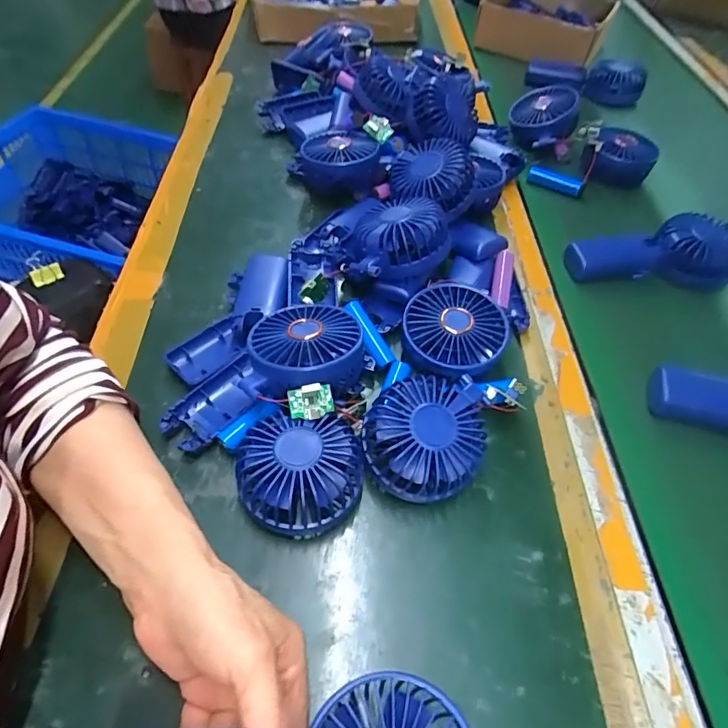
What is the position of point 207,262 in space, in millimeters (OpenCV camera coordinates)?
(-159, -103, 505)

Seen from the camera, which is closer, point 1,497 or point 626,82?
point 1,497

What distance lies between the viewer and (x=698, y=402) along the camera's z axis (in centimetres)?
41.1

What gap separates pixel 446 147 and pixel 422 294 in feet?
0.606

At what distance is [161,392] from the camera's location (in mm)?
403

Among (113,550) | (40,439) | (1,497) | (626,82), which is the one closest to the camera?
(1,497)

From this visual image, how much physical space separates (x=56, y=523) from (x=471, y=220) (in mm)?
464

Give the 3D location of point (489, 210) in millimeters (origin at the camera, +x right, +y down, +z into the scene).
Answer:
(147, -181, 582)

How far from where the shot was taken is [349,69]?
71.2 cm

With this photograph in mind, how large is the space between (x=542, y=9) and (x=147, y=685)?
123.5 cm

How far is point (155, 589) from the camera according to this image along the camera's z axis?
24.8cm

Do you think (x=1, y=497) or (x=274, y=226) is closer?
(x=1, y=497)

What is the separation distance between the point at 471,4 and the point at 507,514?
1.195 metres

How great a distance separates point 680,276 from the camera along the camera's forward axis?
0.534 meters

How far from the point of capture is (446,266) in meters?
0.522

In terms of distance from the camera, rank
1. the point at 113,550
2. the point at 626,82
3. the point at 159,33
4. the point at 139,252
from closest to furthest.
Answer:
the point at 113,550
the point at 139,252
the point at 626,82
the point at 159,33

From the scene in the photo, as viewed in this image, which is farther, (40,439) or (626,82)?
(626,82)

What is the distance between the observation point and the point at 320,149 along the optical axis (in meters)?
0.558

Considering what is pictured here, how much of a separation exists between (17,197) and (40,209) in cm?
6.2

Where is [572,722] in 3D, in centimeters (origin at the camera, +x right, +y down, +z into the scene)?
(11.8, 20.3, 28.1)

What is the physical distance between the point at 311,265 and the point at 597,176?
42.3cm

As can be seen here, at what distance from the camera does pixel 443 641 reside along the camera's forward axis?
0.301m

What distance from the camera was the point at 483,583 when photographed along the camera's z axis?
0.322 metres
